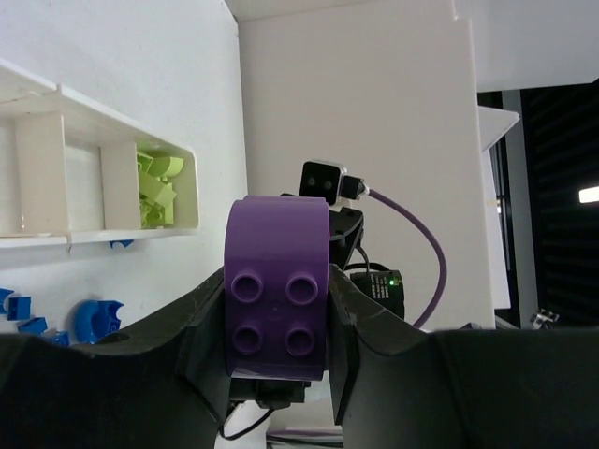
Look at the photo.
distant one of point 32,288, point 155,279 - point 155,279
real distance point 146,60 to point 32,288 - 31cm
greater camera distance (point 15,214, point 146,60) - point 146,60
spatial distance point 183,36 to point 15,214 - 42cm
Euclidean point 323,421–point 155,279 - 63cm
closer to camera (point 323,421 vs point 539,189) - point 323,421
